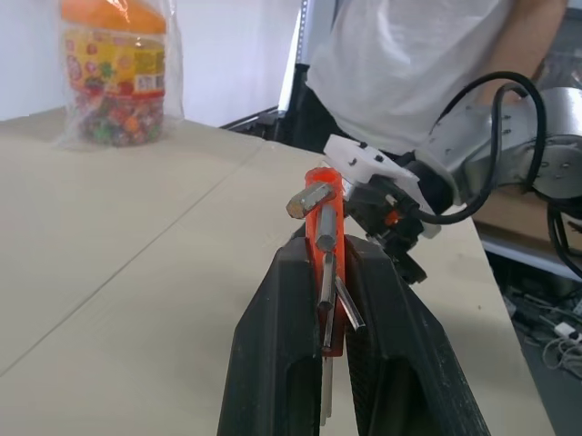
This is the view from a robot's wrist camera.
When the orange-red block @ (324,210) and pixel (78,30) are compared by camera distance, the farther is pixel (78,30).
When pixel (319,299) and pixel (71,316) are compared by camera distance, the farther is pixel (71,316).
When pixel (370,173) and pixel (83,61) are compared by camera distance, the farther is pixel (83,61).
